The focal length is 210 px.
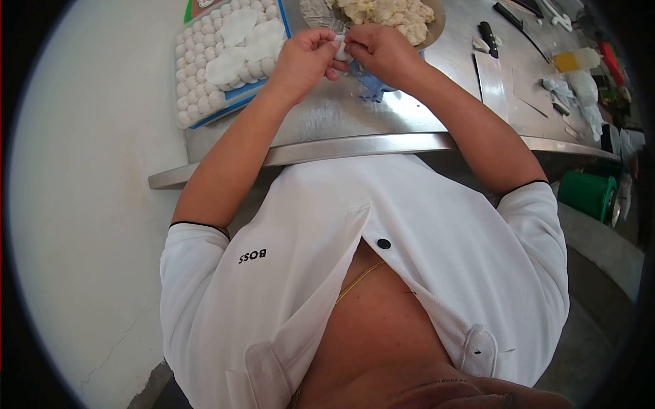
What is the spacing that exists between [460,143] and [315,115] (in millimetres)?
298

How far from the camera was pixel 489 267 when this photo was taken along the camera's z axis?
0.131m

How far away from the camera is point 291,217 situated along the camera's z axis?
0.209 meters

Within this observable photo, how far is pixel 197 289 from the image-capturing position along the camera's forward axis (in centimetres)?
16.2

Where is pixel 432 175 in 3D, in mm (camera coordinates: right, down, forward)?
(130, -28, 245)

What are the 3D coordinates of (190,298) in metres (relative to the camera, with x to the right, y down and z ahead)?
(-0.139, 0.100, 0.155)

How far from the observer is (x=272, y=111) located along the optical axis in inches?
9.09

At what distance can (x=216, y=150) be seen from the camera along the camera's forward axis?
23.8cm

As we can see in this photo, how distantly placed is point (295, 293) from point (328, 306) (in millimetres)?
26

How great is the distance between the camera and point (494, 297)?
0.111 m

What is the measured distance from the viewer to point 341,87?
0.408m

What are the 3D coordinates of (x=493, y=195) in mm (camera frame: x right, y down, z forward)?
(231, -3, 233)

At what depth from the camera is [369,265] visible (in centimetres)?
16.3

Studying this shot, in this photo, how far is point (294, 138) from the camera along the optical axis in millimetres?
443
